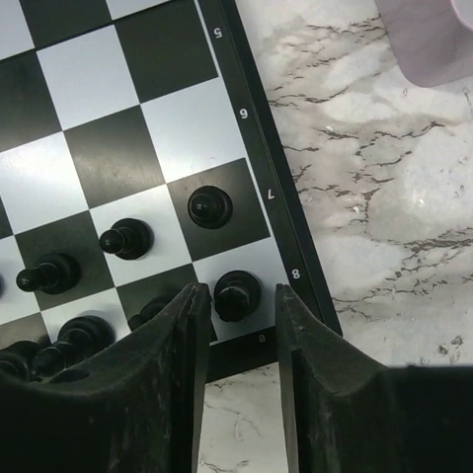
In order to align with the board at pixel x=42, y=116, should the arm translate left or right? Left
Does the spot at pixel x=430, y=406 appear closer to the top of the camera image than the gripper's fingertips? No
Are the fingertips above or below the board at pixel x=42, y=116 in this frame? Below
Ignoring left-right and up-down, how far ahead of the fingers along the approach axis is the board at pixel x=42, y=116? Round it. 6 cm
